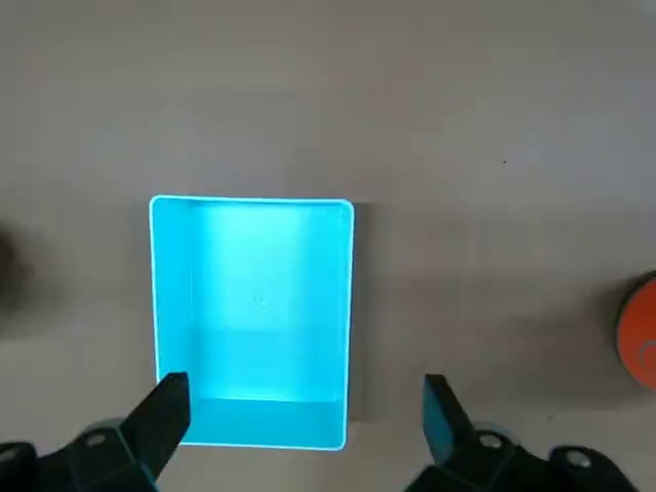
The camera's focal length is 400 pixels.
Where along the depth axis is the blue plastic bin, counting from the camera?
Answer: About 58.5 centimeters.
